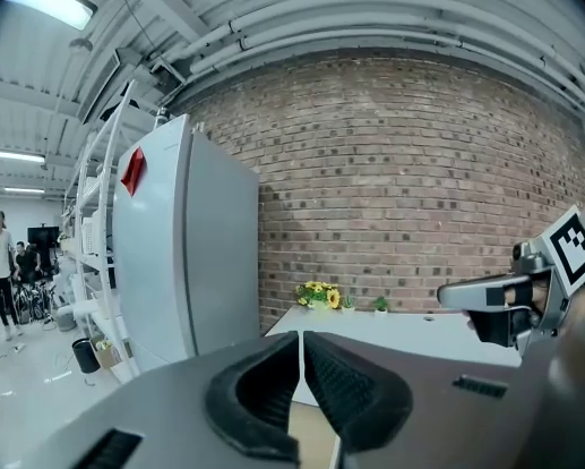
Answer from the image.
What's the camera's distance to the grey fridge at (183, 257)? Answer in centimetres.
Maybe 47.2 centimetres.

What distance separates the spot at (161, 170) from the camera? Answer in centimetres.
That's 44.4 centimetres.

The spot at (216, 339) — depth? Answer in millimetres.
574 millimetres, roughly.

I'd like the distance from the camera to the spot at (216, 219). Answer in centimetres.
It's 61.5 centimetres away.

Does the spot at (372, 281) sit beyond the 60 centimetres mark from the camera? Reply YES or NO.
YES

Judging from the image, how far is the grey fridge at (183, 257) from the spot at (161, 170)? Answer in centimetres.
roughly 28.0 centimetres

